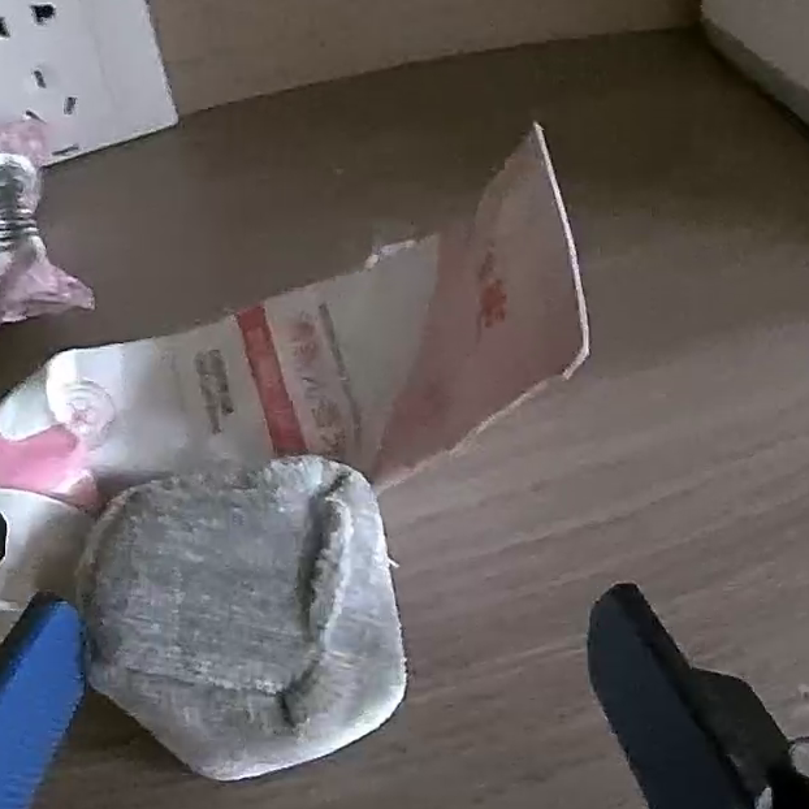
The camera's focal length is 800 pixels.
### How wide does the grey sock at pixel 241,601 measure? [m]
0.047m

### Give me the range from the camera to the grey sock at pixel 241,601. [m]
0.114m

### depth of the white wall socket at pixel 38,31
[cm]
23.4cm

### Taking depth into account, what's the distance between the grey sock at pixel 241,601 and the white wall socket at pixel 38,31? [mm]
213mm

